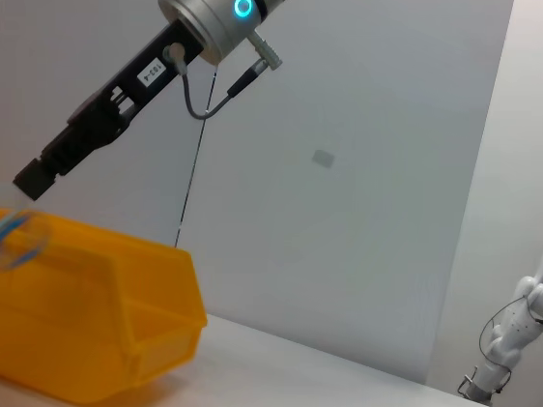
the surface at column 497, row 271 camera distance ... 2408mm.
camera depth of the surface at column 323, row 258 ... 838mm.
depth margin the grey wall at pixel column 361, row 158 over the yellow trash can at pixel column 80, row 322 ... 370mm.
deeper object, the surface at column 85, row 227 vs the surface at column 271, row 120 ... The surface at column 271, row 120.
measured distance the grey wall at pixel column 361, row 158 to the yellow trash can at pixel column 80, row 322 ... 485mm.
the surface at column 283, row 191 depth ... 860mm.
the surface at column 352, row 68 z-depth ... 834mm.
